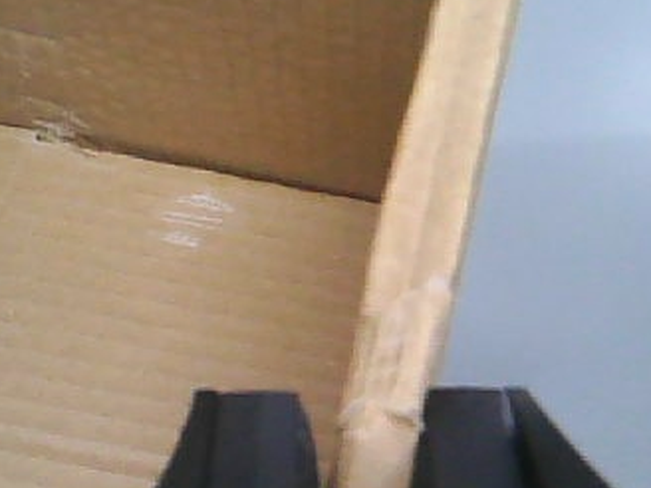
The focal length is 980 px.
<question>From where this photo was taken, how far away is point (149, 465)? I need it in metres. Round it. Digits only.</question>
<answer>0.30</answer>
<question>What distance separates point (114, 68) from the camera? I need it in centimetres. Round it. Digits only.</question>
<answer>31</answer>
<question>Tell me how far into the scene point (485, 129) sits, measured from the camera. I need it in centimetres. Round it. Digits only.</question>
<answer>11</answer>
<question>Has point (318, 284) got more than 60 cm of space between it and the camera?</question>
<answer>No.</answer>
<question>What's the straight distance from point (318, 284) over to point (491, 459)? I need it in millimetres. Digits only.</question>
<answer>221</answer>
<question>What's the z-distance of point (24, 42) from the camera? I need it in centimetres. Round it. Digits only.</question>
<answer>31</answer>
